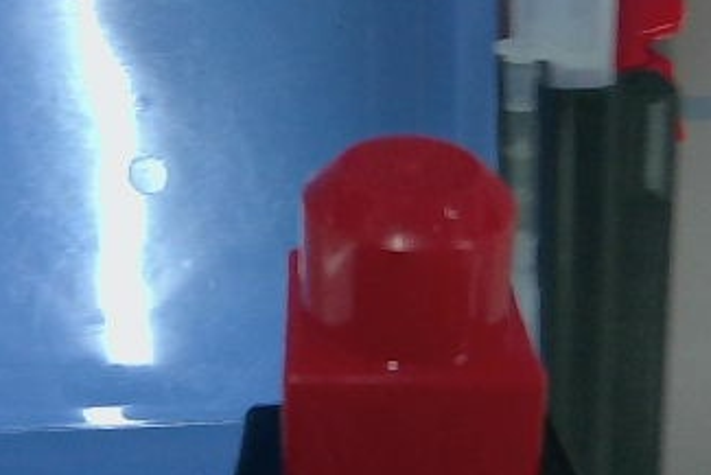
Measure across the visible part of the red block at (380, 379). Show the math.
Physical size ≈ 3.1 cm
Edges: (285, 379), (545, 379)
Size in the image = 545 - 285 = 260 px
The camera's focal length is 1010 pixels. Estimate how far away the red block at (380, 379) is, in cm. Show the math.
Distance from the camera = focal length × physical size / size in the image = 1010 × 3.1 / 260 = 12.0 cm
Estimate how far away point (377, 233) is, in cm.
12.2
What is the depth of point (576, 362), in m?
0.23
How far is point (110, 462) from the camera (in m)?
0.42
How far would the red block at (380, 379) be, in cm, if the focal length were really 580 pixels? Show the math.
Distance from the camera = focal length × physical size / size in the image = 580 × 3.1 / 260 = 6.9 cm
